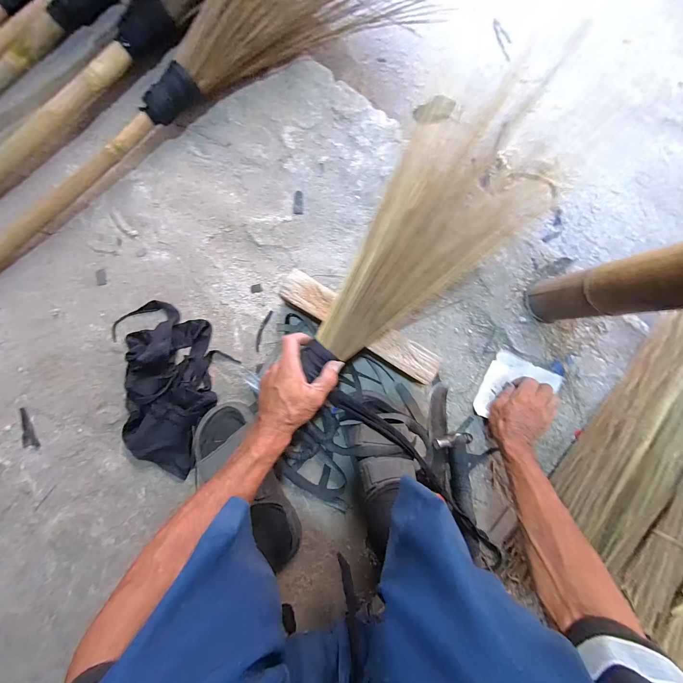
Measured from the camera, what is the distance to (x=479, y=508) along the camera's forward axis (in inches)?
22.64

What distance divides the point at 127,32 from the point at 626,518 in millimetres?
1304

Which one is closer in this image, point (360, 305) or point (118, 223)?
point (360, 305)

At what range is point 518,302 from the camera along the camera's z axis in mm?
579

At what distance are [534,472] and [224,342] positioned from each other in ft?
1.84

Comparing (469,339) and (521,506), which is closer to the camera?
(521,506)

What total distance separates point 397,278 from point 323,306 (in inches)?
5.68

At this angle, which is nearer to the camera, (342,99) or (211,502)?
(211,502)

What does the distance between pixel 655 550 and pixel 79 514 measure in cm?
103.4

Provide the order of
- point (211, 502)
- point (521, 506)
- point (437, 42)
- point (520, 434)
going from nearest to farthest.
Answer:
point (211, 502), point (521, 506), point (520, 434), point (437, 42)

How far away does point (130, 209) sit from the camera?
1.928ft

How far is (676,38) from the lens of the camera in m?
1.01

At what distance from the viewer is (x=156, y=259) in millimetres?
576

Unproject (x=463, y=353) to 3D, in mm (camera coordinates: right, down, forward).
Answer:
(244, 24, 587)

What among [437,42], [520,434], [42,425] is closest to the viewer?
[520,434]

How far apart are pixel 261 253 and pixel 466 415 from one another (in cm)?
52.1

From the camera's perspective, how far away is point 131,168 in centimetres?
60.0

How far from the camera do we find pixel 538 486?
41.8cm

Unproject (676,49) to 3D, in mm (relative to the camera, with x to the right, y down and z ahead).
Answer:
(1159, -1013, 1018)

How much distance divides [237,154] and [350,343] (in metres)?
0.48

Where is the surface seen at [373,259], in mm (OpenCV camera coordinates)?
(45, -117, 421)

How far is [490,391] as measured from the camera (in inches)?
22.82

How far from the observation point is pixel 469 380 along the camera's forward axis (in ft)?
1.92
